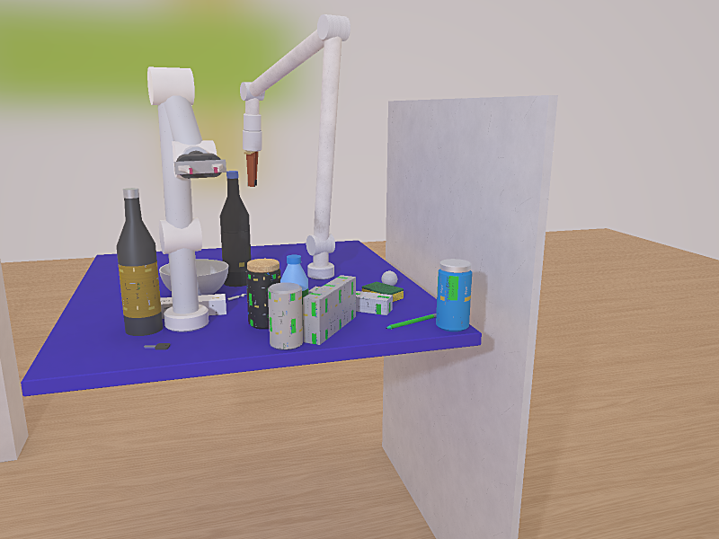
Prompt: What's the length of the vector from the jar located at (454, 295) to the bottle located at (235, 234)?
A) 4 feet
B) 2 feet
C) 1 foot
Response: B

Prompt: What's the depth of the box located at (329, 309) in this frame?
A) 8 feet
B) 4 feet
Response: B

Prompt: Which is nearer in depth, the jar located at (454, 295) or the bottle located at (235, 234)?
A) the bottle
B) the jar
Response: B

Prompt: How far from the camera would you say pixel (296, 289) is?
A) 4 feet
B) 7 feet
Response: A

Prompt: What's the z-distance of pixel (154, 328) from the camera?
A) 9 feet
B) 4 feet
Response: B

